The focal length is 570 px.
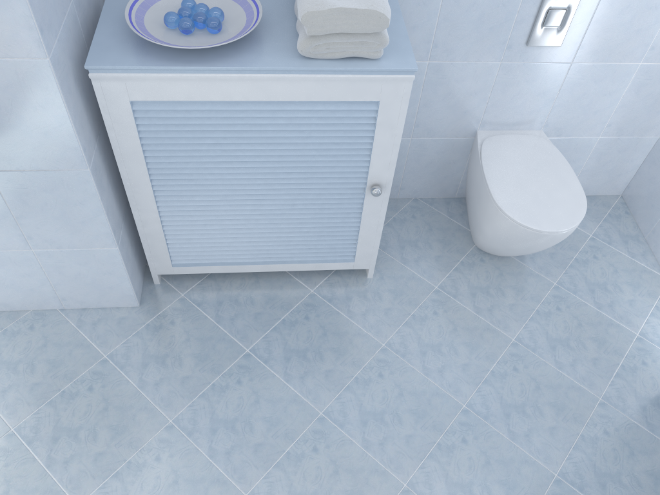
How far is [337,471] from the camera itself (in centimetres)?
172

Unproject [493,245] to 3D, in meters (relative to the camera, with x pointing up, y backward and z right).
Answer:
(0.01, -2.09, 0.60)

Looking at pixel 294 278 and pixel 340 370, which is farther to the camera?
pixel 294 278

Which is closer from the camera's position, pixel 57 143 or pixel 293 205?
pixel 57 143

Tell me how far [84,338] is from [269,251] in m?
0.69

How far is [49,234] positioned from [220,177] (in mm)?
536

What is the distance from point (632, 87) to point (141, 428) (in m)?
2.05

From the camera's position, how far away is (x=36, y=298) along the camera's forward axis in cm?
194

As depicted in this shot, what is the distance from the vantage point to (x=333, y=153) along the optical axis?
166cm

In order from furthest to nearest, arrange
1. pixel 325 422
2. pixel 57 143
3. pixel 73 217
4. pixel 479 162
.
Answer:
pixel 479 162, pixel 325 422, pixel 73 217, pixel 57 143

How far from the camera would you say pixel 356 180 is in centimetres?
176

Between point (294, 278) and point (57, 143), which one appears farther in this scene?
point (294, 278)

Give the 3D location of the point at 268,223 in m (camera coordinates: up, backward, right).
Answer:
(0.08, -1.89, -0.20)

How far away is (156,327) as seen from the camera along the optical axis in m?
1.98

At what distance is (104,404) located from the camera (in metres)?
1.80

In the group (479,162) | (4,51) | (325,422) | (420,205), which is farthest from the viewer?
(420,205)

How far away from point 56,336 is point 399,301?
1.20m

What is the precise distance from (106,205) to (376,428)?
106 cm

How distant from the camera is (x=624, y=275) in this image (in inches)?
88.8

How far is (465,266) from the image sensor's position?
7.33 feet

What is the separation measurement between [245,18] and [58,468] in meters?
1.38

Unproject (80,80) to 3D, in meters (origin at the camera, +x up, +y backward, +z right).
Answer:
(0.43, -1.46, -0.63)

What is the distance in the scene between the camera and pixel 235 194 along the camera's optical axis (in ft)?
5.82
